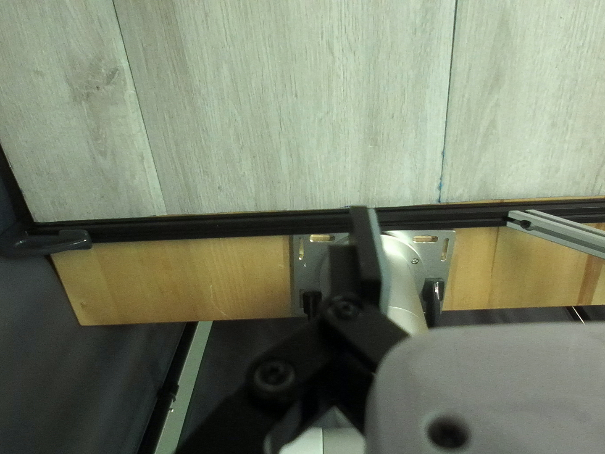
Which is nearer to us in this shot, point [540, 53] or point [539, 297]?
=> Point [540, 53]
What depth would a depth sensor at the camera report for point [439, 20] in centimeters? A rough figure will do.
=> 41 centimetres
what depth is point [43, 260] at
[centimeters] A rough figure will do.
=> 56 centimetres
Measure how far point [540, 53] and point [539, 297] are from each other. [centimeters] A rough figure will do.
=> 30 centimetres
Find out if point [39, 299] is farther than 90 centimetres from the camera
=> No
